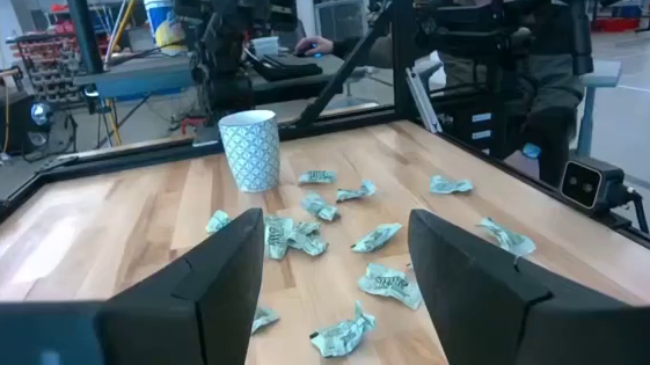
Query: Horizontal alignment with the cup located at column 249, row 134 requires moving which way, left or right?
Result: left
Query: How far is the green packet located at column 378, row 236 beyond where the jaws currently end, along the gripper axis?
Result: ~237 millimetres
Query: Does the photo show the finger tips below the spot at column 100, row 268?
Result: no
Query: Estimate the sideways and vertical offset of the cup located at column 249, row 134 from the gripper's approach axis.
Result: 82 millimetres left, then 83 millimetres down
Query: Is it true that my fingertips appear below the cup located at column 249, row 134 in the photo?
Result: yes
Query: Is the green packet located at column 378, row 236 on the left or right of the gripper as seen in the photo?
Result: right
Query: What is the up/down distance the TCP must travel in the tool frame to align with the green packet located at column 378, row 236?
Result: 149 millimetres down
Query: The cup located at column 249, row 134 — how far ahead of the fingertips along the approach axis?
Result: ~380 millimetres
